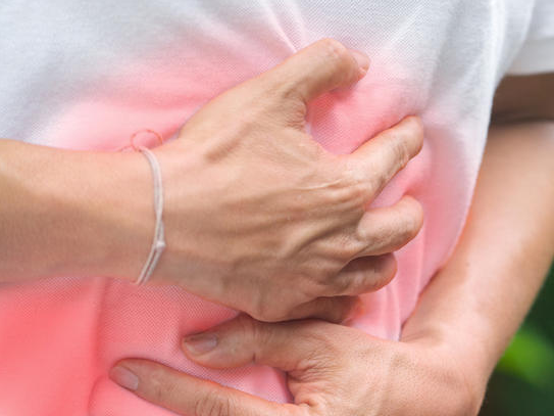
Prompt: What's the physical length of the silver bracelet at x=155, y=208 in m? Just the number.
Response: 0.063

